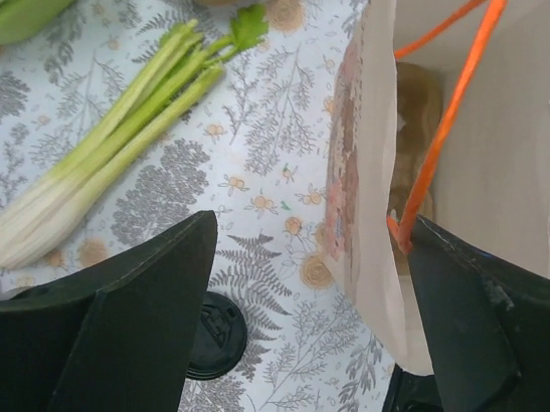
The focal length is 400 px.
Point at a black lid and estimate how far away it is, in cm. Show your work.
Pixel: (222, 331)
Endpoints: (211, 379), (230, 301)
Apparent span = sqrt((230 - 211)^2 + (379 - 301)^2) = 80 px
True span: about 7.9 cm
Depth = focal length * true span / apparent span = 400 * 7.9 / 80 = 39.5 cm
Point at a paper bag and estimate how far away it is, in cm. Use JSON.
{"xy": [539, 146], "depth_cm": 26.0}
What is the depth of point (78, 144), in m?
0.392
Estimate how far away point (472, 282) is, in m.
0.087
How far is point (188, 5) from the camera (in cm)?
43.1
